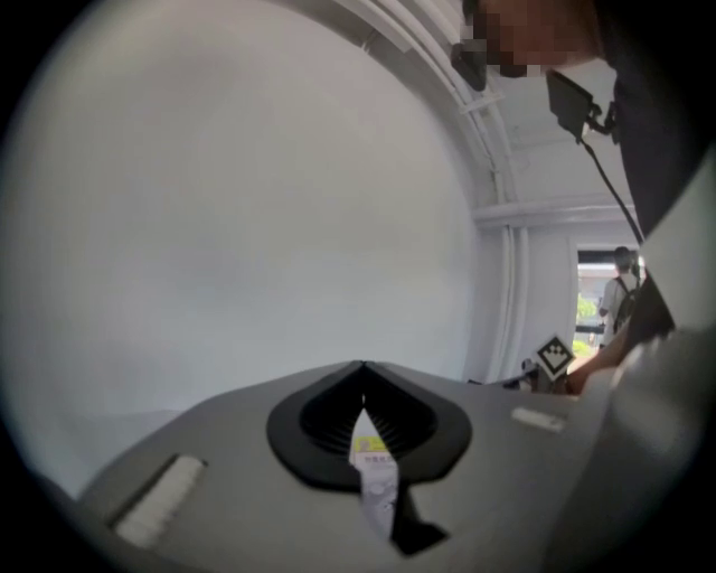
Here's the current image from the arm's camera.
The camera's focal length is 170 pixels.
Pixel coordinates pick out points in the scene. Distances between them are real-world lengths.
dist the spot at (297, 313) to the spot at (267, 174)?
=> 0.378 metres.
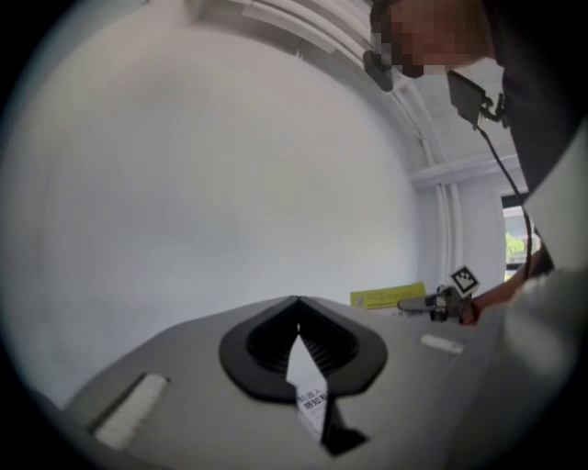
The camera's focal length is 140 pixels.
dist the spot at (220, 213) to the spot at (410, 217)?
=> 1.583 metres.
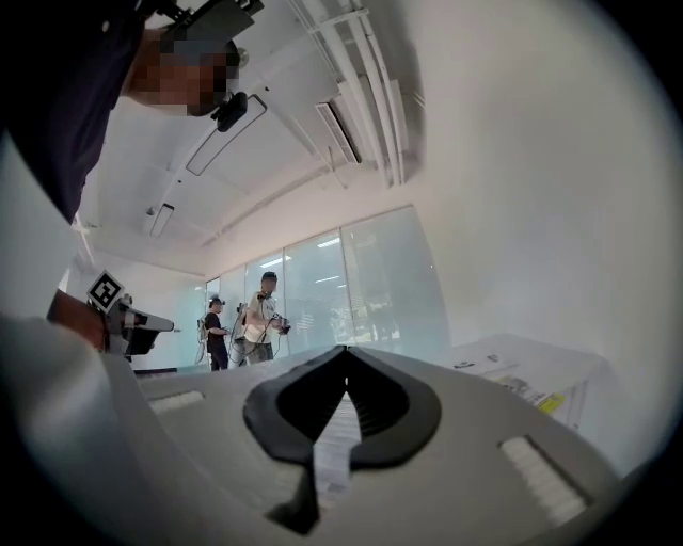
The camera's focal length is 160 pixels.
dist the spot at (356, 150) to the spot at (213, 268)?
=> 3.805 metres.
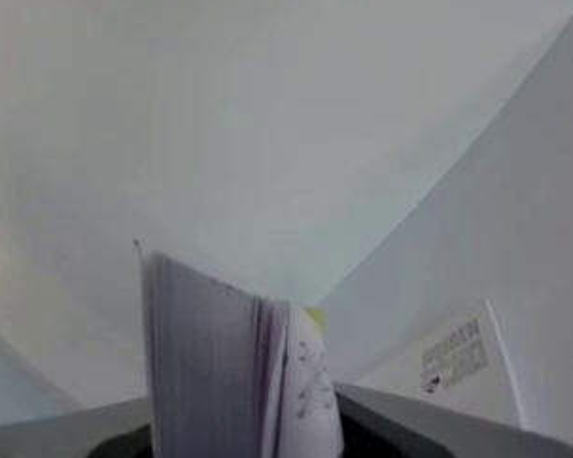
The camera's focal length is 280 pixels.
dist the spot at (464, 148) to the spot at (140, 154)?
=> 0.487 metres.
